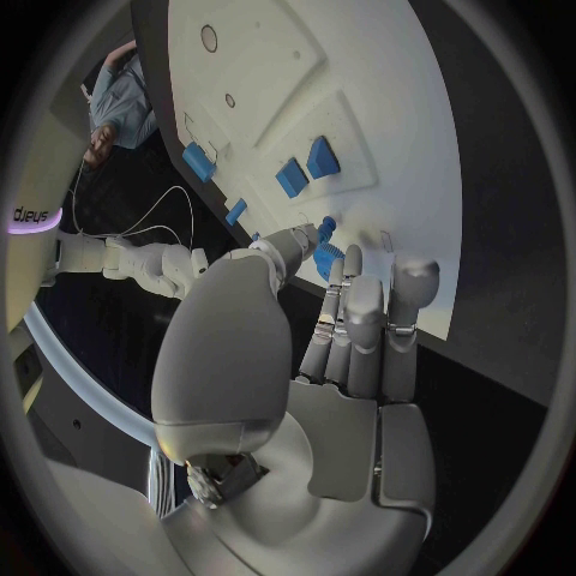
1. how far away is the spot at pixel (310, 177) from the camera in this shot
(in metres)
about 0.123 metres
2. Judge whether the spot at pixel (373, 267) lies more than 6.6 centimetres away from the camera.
yes
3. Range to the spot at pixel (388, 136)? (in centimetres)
about 6.4 centimetres
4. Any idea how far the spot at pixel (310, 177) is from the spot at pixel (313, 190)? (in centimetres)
about 1.2 centimetres
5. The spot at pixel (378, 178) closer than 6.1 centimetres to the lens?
no
